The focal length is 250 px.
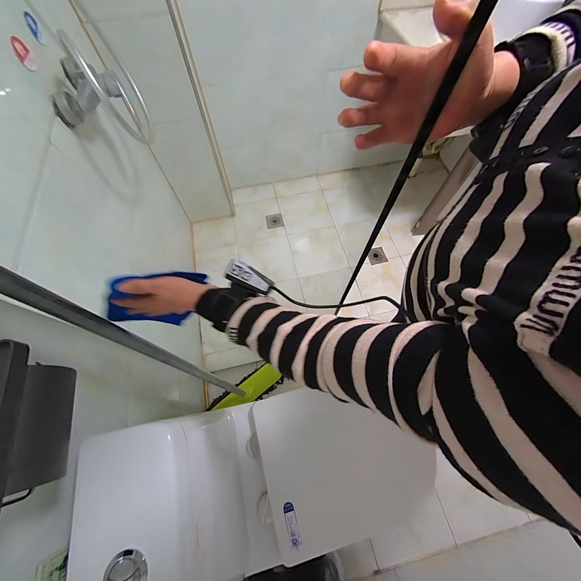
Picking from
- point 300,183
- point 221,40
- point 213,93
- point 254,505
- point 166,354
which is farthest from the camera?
point 300,183

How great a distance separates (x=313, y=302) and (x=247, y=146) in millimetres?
972

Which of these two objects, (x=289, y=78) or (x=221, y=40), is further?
(x=289, y=78)

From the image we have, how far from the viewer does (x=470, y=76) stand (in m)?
0.210

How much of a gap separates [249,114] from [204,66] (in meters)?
0.277

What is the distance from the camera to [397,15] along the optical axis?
1.037 meters

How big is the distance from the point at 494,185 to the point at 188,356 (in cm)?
117.9

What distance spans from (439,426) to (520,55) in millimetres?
340

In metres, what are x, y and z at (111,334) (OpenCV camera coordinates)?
(-0.283, 0.070, 0.393)

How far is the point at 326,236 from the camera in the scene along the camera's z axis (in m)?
1.539

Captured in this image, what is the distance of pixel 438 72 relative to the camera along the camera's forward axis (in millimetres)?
214

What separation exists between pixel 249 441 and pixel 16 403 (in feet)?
1.806

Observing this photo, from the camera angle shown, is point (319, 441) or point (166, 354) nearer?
point (166, 354)

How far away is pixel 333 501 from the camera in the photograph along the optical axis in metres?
0.590

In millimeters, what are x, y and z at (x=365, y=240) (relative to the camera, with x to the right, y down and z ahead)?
(458, -307, 1517)

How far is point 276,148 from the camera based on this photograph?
1.487 meters

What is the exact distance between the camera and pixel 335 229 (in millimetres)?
1556

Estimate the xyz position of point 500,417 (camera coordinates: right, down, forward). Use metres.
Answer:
(0.101, 0.062, 0.120)

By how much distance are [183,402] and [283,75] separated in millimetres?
1605

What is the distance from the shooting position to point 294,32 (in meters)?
1.064

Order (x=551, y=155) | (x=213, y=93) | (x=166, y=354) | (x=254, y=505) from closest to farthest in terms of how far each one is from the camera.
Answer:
1. (x=551, y=155)
2. (x=166, y=354)
3. (x=254, y=505)
4. (x=213, y=93)

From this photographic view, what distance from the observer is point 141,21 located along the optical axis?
2.566 feet

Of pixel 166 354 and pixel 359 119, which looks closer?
pixel 359 119
